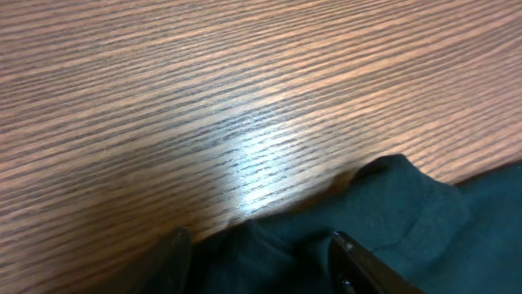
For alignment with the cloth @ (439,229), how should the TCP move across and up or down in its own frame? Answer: Right: 0.089 m; down: 0.021 m
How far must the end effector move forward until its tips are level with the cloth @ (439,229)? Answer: 0.029 m
